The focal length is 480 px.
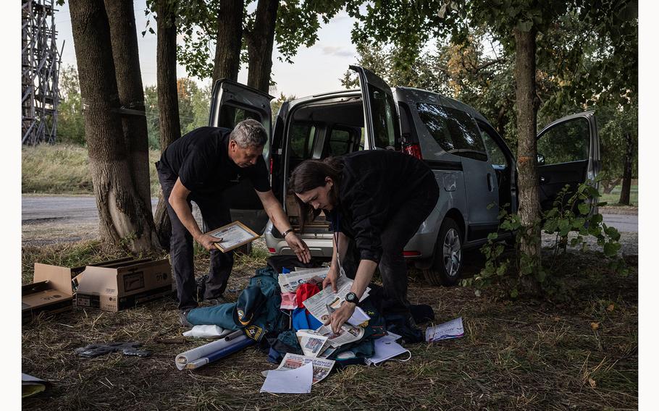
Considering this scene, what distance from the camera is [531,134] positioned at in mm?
4477

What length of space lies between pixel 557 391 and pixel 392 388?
2.91 ft

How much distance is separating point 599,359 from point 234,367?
227cm

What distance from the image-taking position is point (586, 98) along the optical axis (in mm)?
5383

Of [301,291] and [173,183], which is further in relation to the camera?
[173,183]

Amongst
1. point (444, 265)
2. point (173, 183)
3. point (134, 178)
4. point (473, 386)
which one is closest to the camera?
point (473, 386)

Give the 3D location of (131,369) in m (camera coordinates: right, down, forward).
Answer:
(-1.21, 1.01, 2.97)

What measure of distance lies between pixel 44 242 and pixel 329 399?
6.49 meters

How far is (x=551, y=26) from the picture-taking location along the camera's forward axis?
7.47m

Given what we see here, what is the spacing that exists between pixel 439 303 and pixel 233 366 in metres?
2.10

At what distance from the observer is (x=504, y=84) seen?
47.3 ft

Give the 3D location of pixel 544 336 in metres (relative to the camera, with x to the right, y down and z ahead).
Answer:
(1.54, 0.93, 3.46)

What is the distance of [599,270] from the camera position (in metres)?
5.71

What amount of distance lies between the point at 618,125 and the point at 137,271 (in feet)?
61.9

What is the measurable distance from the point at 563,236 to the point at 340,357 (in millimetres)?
2359

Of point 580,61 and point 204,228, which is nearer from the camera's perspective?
point 204,228

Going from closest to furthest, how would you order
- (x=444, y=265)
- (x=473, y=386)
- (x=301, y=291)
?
(x=473, y=386)
(x=301, y=291)
(x=444, y=265)

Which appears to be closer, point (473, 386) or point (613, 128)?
point (473, 386)

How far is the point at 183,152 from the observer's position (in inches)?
153

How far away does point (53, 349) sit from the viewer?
3295mm

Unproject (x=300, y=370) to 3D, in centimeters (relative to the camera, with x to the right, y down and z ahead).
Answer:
(-17, 95, 281)

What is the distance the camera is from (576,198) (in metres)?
4.20

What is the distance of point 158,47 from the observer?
266 inches
